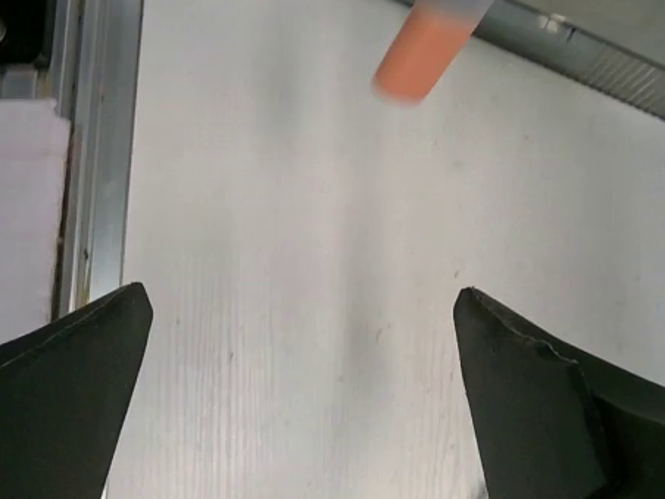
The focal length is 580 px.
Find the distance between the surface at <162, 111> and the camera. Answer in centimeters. 36.3
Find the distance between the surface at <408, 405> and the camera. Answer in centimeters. 32.9
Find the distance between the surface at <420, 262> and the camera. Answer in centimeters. 34.1
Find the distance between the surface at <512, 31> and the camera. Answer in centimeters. 33.5
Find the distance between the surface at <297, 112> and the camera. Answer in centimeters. 35.9
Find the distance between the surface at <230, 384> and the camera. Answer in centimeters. 33.6
